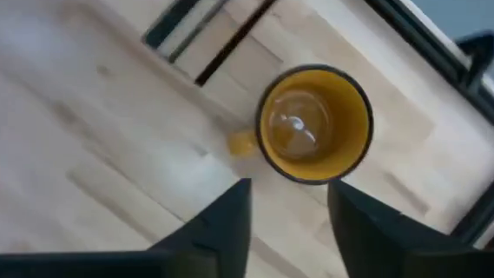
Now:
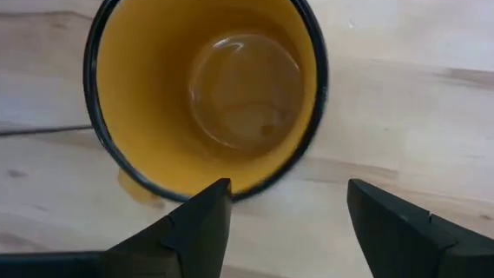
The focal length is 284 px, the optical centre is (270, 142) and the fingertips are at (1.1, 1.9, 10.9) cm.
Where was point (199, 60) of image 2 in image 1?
[290, 92]
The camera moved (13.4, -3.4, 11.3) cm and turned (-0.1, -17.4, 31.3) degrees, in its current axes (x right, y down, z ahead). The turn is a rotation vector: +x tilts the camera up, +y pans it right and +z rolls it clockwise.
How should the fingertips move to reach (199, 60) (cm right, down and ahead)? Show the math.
Same point in image 1: (290, 92)
Lens distortion: small
Corrected for the turn = (290, 92) rotated by (0.1, 17.4, -31.3) degrees = (345, 62)
Shift in x = 345 − 199 = 146 px
Pixels from centre = 345 − 270 = 75 px
Depth = (focal length × move right − pixels from centre × move ahead) ÷ shift = (284 × 13.4 − 75 × 11.3) ÷ 146 = (3805.6 − 847.5) ÷ 146 = 2958.1 ÷ 146 = 20.3 cm
Right of the camera = (x − centre x) × depth ÷ focal length = (199 − 270) × 20.3 ÷ 284 = -5.1 cm
Down from the camera = (y − centre y) × depth ÷ focal length = (60 − 142) × 20.3 ÷ 284 = -5.9 cm
Offset = (right, down, depth) − fingertips = (-5.1, -5.9, 20.3) − (1.1, 1.9, 10.9) = (-6.2, -7.8, 9.4) cm
Between the fingers? no
